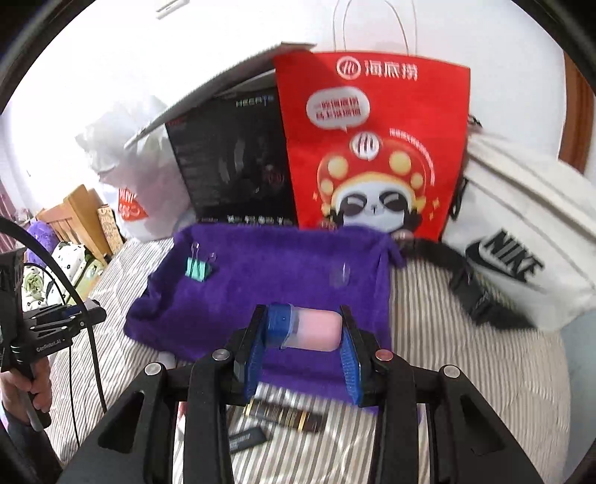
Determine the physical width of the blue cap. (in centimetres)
1.1 cm
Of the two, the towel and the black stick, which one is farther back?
The towel
